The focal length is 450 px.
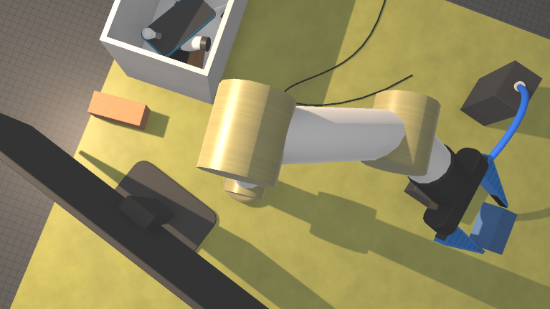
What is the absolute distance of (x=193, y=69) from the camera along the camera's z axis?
0.786 meters

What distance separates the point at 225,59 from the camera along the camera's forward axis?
97.9cm

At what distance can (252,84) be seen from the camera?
36.8cm

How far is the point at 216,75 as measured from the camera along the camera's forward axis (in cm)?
91.1

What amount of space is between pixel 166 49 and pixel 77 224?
16.52 inches

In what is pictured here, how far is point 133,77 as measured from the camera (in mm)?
989

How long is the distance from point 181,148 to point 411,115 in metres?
0.620

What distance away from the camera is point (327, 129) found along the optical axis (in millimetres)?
415

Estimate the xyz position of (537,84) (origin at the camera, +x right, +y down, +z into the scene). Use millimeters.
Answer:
(541, -145, 941)

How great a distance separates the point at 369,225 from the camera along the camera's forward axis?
39.75 inches

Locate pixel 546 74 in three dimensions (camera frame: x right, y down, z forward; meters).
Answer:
(0.652, -0.191, 1.098)

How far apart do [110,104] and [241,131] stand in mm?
651

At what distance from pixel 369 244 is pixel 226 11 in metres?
0.583

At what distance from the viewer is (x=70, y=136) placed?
165.9cm

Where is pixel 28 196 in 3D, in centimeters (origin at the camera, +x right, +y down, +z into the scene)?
(-91.5, 15.7, 161.7)

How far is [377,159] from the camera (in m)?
0.478
